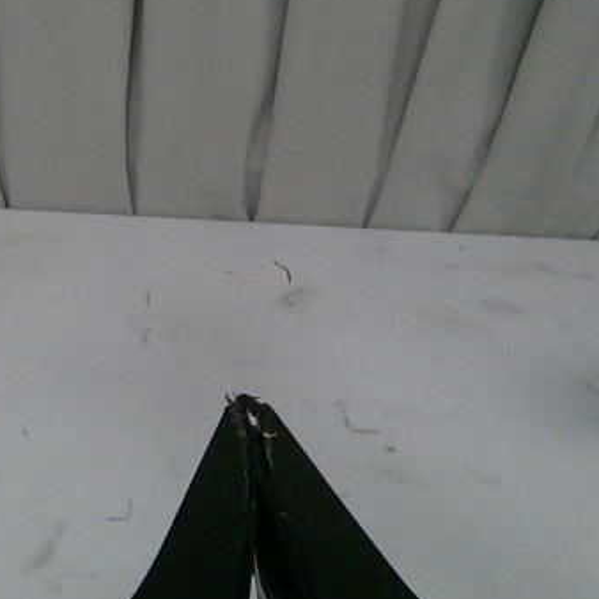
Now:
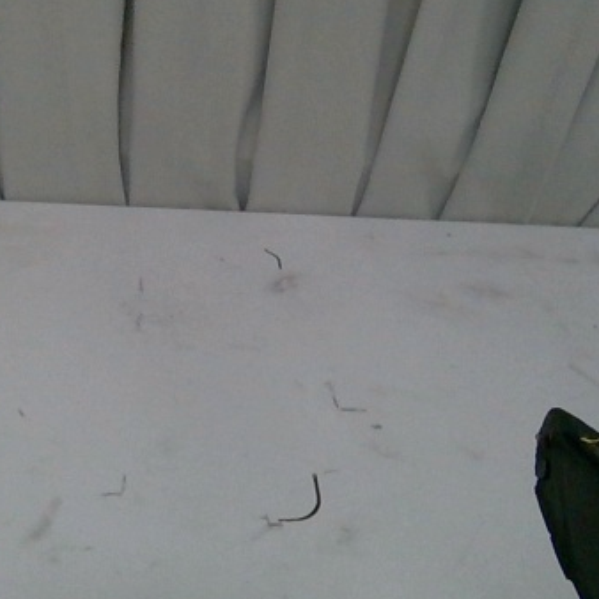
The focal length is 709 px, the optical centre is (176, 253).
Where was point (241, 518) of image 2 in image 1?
hidden
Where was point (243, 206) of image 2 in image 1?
[252, 217]
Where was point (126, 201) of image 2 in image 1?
[133, 210]
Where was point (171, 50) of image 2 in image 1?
[180, 58]
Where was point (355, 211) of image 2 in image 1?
[366, 223]
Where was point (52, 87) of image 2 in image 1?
[58, 95]
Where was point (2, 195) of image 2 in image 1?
[7, 204]
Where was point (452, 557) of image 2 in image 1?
[469, 589]
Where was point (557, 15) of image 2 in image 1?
[576, 25]
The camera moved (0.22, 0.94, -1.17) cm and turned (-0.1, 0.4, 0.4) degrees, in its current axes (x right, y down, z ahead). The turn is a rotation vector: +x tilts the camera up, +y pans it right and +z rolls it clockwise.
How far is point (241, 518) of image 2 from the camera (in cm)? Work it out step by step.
Same point in image 1: hidden, so can't triangulate
Depth by eye ≈ 39.5 cm
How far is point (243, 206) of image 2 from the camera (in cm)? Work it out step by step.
Same point in image 1: (252, 217)
Lens distortion: small
With the camera's turn undone = (252, 217) rotated by (0.1, -0.4, -0.4) degrees = (247, 215)
Disparity in y = 215 − 206 = 9 px, too small to triangulate
Depth by eye ≈ 70.4 cm
